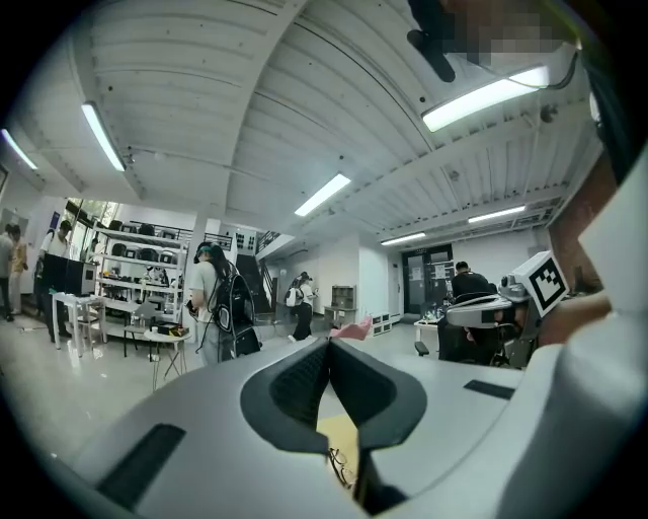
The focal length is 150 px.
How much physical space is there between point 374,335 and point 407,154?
3.837m

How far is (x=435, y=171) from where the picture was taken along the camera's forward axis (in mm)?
1819

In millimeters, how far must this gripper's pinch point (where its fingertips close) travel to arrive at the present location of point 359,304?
3958

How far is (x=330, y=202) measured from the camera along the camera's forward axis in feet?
9.594

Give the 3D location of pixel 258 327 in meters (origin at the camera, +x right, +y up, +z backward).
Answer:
(-1.518, -1.497, -3.145)

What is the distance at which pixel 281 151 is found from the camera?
170.9 centimetres

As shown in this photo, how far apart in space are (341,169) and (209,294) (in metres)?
2.218

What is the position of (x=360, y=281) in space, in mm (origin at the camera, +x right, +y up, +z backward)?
(922, -515, -3950)

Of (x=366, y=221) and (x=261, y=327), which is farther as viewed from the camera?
(x=366, y=221)

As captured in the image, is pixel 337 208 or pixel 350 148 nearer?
pixel 350 148

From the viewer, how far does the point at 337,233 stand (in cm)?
454.8

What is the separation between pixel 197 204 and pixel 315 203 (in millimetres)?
2658

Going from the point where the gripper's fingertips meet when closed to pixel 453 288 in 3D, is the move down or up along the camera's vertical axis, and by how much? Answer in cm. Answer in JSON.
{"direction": "down", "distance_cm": 28.6}

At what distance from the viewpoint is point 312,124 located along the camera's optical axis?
1.335 m

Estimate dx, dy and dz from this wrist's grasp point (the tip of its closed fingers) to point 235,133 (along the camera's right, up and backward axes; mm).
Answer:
(-953, 1398, -1071)

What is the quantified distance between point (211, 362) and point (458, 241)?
6020 millimetres

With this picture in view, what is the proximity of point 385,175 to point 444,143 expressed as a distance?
3.155ft

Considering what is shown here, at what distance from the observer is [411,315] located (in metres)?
4.771

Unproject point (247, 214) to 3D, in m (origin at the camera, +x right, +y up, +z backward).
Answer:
(-1.867, 1.131, -3.335)

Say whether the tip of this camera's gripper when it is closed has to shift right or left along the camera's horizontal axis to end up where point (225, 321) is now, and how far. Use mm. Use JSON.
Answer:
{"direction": "left", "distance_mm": 728}

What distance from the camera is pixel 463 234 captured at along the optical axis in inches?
138.56

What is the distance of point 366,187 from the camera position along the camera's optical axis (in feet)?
7.859

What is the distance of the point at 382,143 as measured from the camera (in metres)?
1.529

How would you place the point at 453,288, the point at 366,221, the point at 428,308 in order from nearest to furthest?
1. the point at 453,288
2. the point at 428,308
3. the point at 366,221

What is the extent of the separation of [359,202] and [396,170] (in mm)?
810

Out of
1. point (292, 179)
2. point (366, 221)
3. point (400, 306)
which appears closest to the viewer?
point (292, 179)

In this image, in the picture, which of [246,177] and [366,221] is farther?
[366,221]
